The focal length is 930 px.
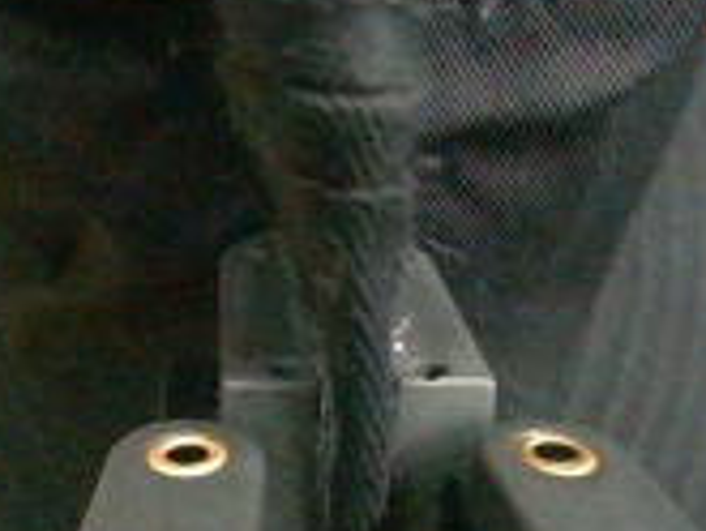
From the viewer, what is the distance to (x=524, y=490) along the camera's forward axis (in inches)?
2.89

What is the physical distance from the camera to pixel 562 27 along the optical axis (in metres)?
0.13

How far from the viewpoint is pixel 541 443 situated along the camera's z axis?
0.261 ft

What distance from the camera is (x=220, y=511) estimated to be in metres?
0.07
